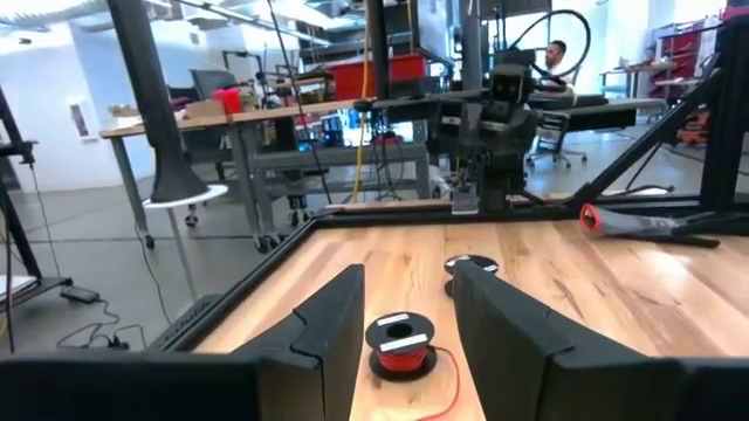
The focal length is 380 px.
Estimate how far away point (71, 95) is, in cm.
487.7
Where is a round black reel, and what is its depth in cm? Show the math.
Position in the image: (402, 329)
Edge pixels: (397, 312), (405, 381)
Size in pixels = √((405 − 397)² + (381 − 312)²) = 69 px
Actual size ≈ 6.7 cm
Distance from the camera = focal length × actual size ÷ size in pixels = 380 × 6.7 ÷ 69 = 36.9 cm
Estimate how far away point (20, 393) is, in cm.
3.4
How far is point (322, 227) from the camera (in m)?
0.800
